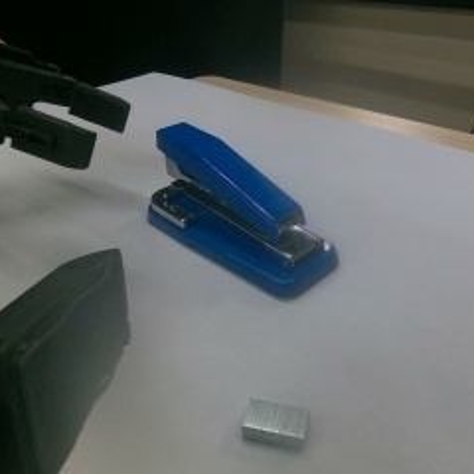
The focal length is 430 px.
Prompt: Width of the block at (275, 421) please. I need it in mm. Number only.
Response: 15

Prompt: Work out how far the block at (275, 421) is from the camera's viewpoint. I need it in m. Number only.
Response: 0.162

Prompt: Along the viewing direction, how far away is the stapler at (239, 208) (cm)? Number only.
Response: 24.1

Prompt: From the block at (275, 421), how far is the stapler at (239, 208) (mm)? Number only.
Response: 119

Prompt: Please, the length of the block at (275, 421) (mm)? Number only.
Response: 24

